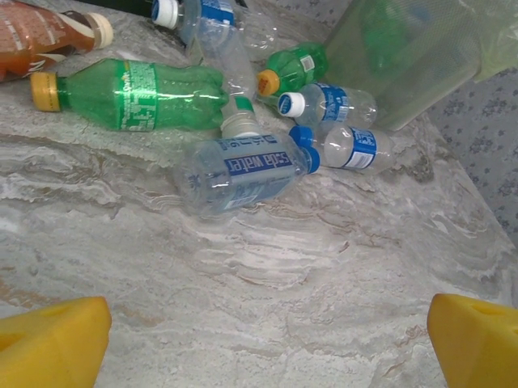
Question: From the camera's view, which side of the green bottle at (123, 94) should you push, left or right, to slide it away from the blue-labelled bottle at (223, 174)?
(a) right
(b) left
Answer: (a) right

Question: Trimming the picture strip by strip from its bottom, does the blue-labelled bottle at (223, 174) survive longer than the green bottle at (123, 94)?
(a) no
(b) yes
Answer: (a) no

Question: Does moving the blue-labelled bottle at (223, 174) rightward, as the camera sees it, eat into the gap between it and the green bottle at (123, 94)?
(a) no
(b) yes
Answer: (a) no

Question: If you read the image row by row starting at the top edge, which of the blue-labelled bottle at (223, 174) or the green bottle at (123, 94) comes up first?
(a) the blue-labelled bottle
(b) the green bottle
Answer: (b) the green bottle

